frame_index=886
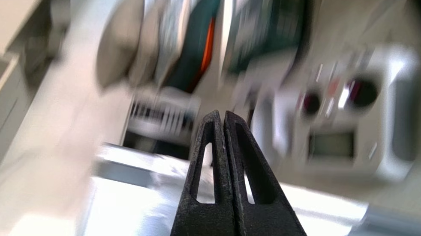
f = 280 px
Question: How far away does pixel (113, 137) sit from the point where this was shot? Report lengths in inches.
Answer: 64.1 inches

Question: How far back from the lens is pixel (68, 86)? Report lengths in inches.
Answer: 64.9 inches

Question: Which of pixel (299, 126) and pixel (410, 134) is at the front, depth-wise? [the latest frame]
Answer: Pixel (410, 134)

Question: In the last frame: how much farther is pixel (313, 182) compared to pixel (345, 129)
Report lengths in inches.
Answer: 3.2 inches

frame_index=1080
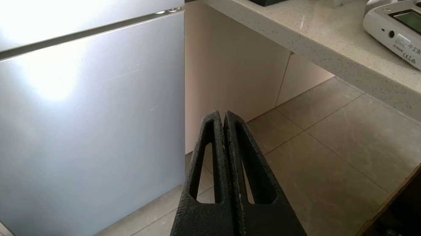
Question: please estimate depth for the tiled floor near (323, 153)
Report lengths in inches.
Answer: 55.3 inches

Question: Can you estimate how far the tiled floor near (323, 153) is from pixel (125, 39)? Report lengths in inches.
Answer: 44.4 inches

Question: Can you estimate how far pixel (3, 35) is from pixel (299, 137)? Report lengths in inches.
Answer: 51.4 inches

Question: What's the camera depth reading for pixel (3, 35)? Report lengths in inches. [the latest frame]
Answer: 19.4 inches

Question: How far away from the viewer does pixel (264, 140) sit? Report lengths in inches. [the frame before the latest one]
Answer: 22.9 inches

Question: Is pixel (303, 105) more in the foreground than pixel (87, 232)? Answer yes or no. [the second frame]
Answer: No

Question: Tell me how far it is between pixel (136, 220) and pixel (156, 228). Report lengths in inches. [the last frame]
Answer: 3.5 inches

